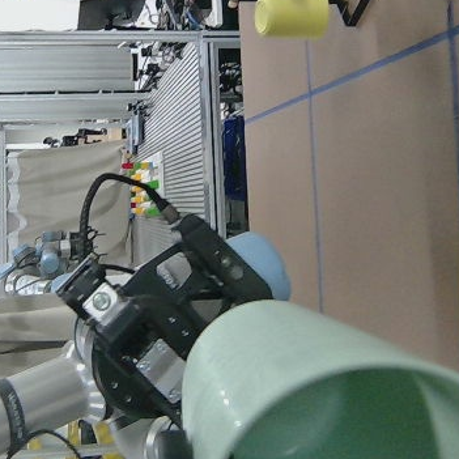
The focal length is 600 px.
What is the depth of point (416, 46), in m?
0.756
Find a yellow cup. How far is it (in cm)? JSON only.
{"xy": [294, 13], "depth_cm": 83.1}
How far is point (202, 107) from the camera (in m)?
2.145
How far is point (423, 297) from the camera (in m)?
0.758
